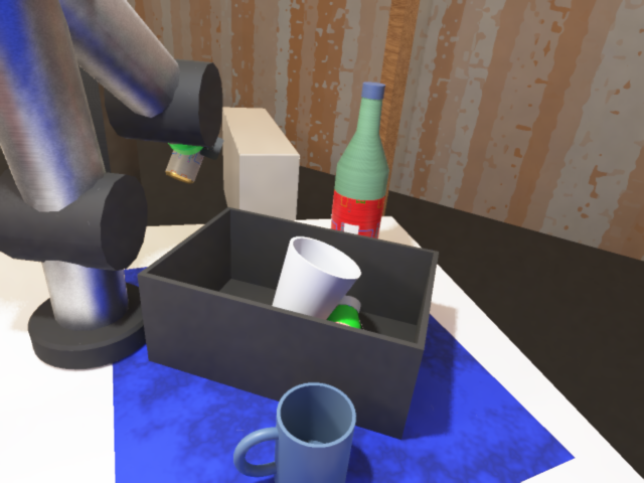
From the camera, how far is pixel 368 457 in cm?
42.8

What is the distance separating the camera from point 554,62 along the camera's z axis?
2229 mm

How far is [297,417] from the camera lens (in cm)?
41.4

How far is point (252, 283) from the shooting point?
0.671 metres

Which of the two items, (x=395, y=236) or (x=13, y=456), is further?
(x=395, y=236)

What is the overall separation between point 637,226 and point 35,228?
269.3 cm

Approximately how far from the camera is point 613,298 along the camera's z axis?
1978mm

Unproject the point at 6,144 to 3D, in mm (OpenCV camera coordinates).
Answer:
(-279, -86, 388)

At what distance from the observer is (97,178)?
44.1 cm

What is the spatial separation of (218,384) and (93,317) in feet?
0.532

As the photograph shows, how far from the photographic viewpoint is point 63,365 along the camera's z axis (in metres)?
0.487

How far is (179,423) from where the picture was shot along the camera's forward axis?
0.444 metres

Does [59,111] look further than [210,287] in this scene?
No

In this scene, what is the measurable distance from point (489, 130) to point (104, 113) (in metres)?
2.047

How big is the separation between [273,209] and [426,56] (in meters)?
1.394

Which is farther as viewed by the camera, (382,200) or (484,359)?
(382,200)

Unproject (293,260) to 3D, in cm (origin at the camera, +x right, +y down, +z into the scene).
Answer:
(-3.1, 2.0, 47.3)
